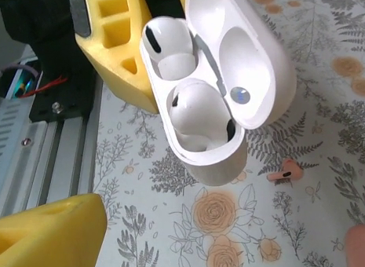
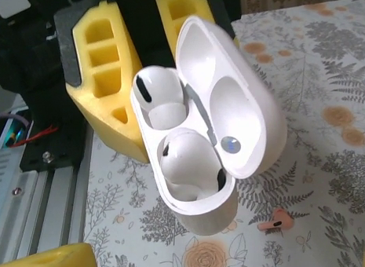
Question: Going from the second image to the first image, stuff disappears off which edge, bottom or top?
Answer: top

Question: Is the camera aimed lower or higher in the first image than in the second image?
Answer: lower

